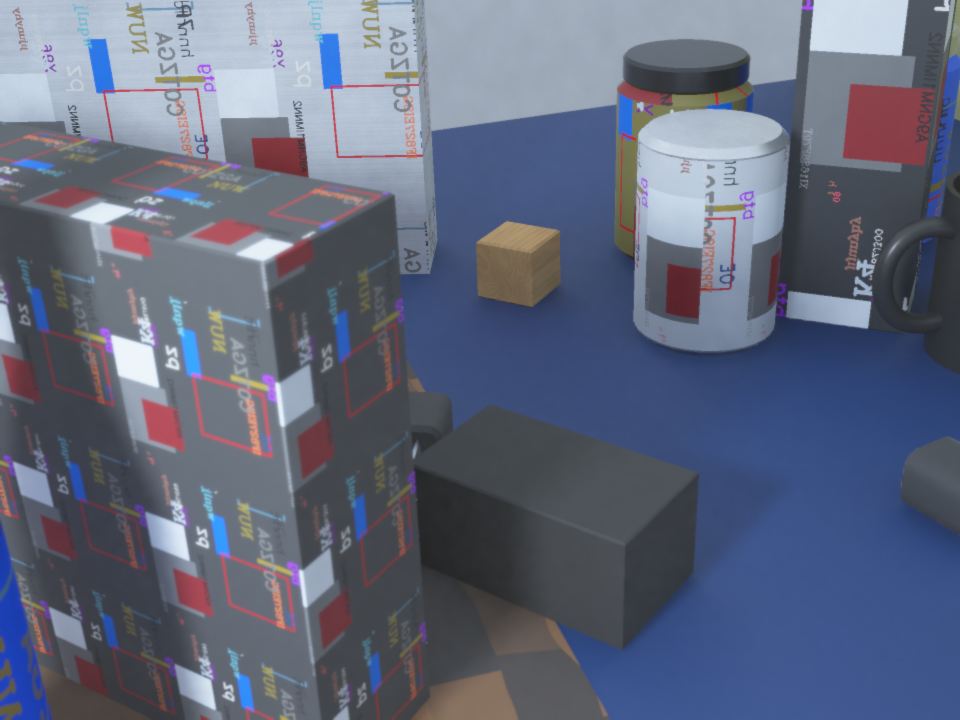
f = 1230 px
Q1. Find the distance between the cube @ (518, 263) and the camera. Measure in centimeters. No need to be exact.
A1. Approx. 68cm

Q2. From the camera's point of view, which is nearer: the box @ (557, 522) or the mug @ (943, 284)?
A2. The box

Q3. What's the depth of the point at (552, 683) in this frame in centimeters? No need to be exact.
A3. Approx. 42cm

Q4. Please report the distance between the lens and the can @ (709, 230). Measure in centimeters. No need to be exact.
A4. Approx. 60cm

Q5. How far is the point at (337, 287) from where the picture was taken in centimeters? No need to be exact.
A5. Approx. 32cm

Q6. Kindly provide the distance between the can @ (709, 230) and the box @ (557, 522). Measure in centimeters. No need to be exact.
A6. Approx. 22cm

